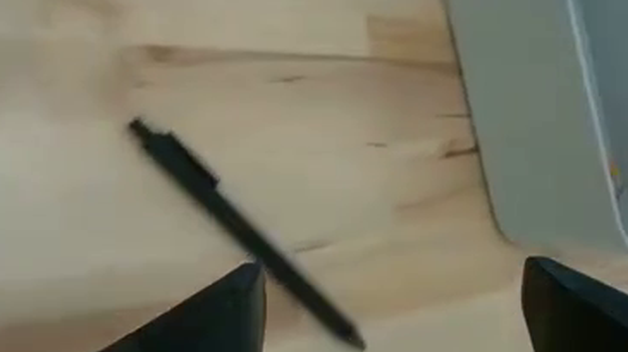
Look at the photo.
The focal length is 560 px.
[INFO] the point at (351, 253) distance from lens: 269 mm
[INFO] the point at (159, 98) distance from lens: 232 mm
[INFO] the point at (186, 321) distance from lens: 79 mm
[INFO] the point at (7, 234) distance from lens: 201 mm
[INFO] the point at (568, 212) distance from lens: 266 mm
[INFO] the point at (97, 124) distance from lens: 219 mm
